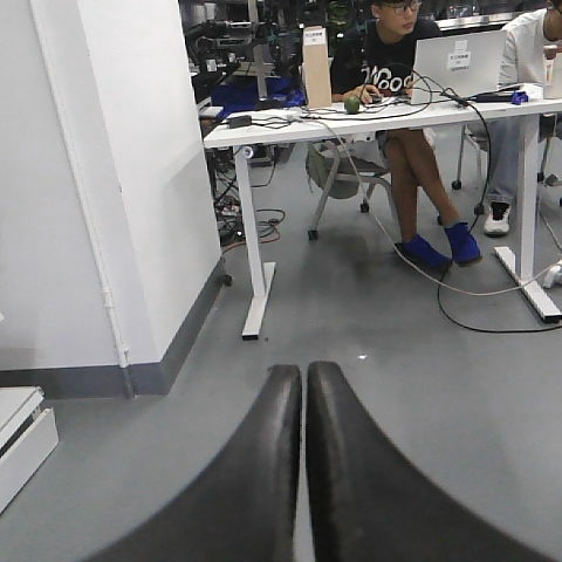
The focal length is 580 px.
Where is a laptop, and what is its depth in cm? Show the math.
Position in the image: (461, 63)
Edges: (413, 72), (501, 62)
Apparent span = √((501 - 413)² + (72 - 62)²) = 89 px
Real span ≈ 31.2 cm
Distance = focal length · real span / apparent span = 580 · 31.2 / 89 = 203.3 cm
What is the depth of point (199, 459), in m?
1.530
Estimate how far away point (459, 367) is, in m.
1.801
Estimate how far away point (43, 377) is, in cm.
185.7
